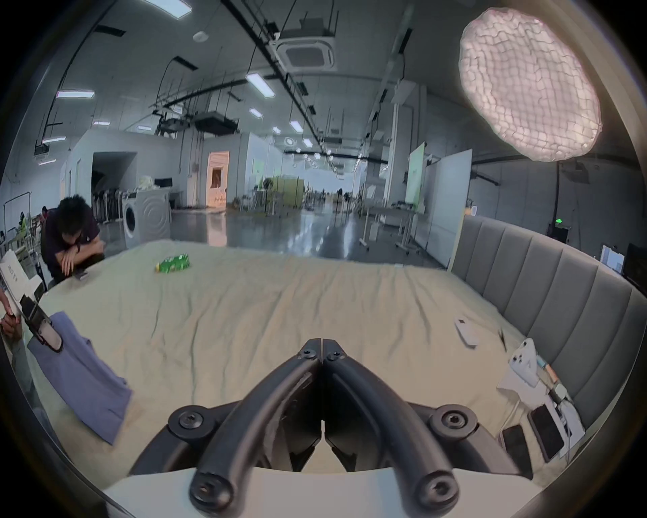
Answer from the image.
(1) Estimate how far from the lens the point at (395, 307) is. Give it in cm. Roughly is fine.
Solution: 61 centimeters
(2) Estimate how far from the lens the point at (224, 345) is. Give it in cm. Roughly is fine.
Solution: 37 centimeters
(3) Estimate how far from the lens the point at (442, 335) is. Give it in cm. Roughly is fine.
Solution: 46 centimeters
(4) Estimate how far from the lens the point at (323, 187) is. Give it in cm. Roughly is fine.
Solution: 686 centimeters
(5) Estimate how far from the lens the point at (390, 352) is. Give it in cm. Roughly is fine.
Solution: 41 centimeters
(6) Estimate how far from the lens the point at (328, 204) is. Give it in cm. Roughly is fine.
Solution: 670 centimeters
